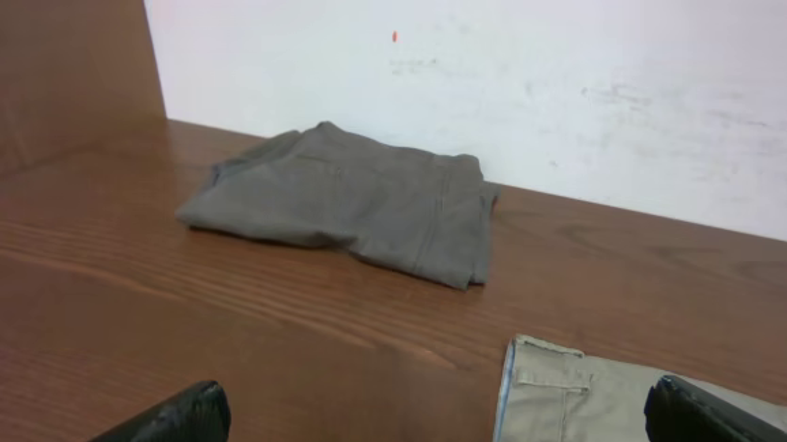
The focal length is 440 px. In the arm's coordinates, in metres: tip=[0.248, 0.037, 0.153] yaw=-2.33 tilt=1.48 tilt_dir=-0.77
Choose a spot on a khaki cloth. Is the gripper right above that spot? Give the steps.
Khaki cloth: pixel (569, 435)
Spot straight below the gripper: below the image
Offset right in the image ≈ 0.106 m
Offset up in the image ≈ 0.109 m
Image right, in the arm's axes = (cos(yaw), sin(yaw)) = (cos(-2.33), sin(-2.33)) = (-0.688, -0.725)
Image up, in the arm's axes = (-sin(yaw), cos(yaw)) = (0.725, -0.688)
Move = offset right × image right + offset up × image up = 0.106 × (-0.688, -0.725) + 0.109 × (0.725, -0.688) = (0.006, -0.152) m
New position = tip + move = (0.248, 0.037) + (0.006, -0.152) = (0.254, -0.115) m
Length of the move = √(0.006² + (-0.152)²) = 0.152 m
Lined up (within 0.02 m)? 0.152 ≥ 0.02, so no
